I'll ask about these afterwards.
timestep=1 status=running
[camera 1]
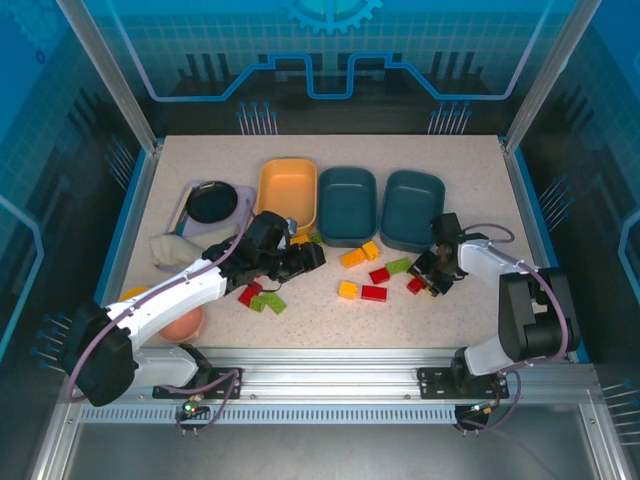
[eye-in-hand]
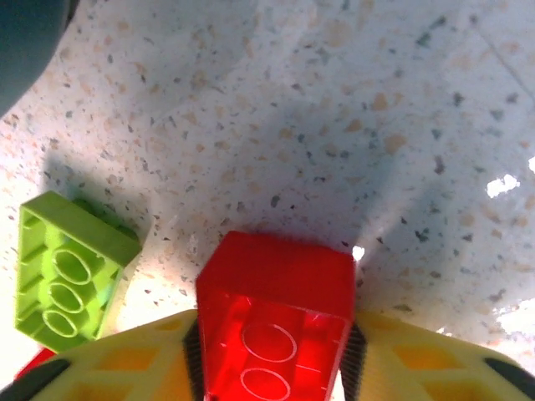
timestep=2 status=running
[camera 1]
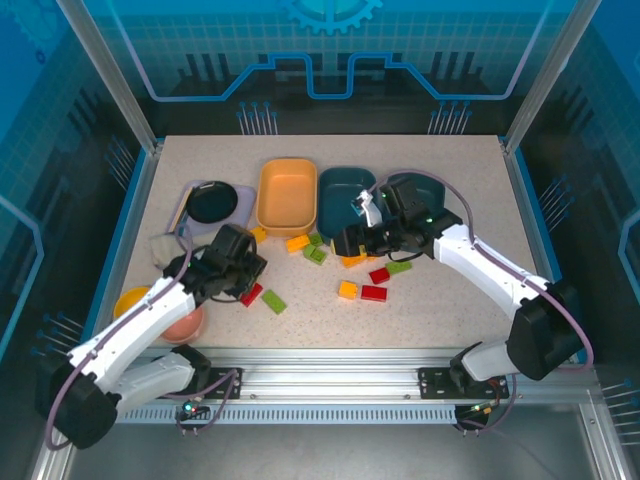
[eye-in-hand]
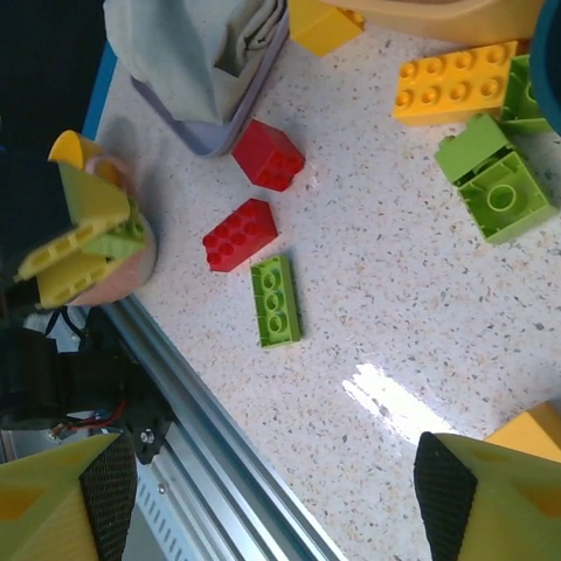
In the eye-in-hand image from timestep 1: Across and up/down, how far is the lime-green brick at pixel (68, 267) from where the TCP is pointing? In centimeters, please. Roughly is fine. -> 6 cm to the left; 1 cm up
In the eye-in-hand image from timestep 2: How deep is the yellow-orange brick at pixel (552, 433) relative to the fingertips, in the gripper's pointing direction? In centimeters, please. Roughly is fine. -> approximately 8 cm
